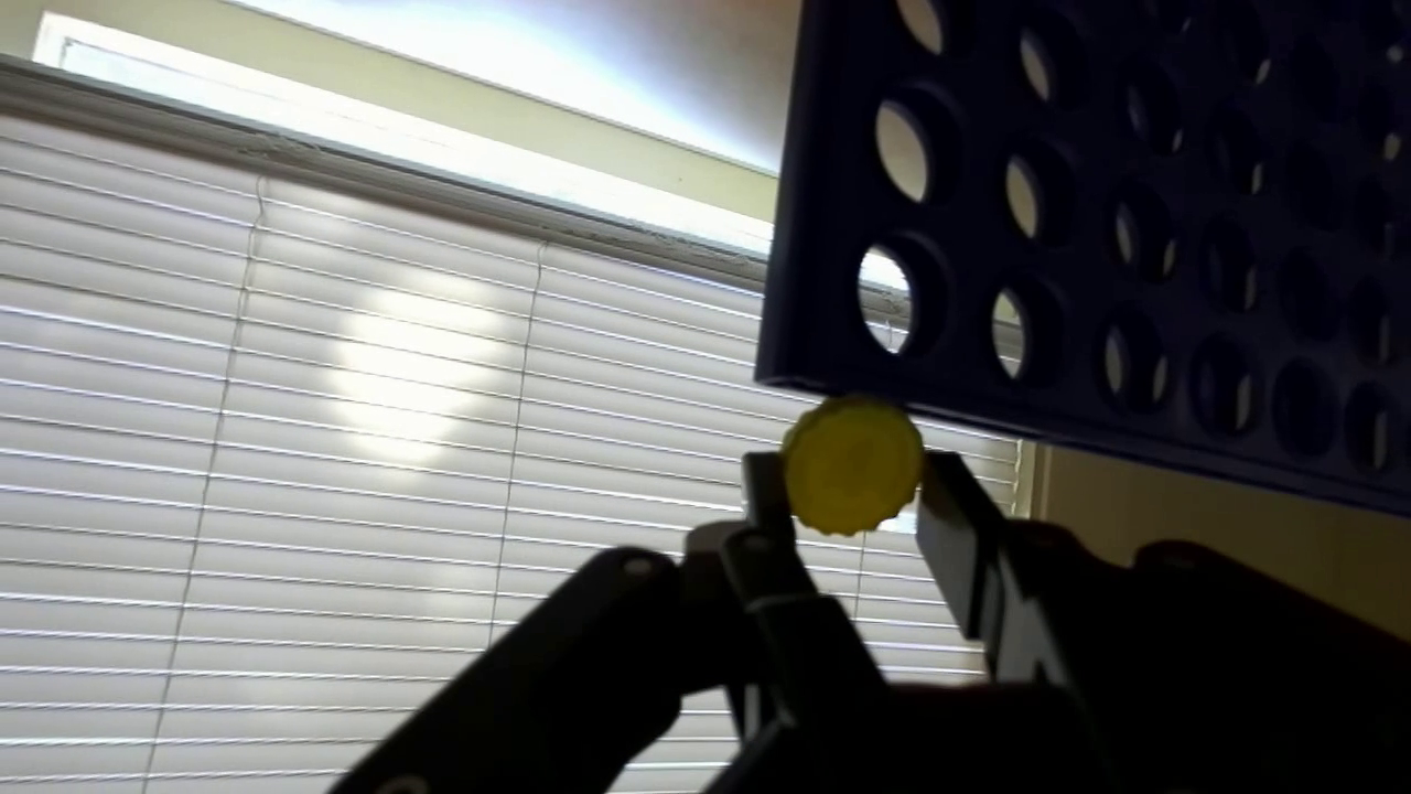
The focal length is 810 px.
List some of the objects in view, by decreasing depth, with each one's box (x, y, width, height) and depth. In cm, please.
- white window blind: [0, 118, 982, 676], 54.2 cm
- dark blue perforated rack: [756, 0, 655, 515], 19.9 cm

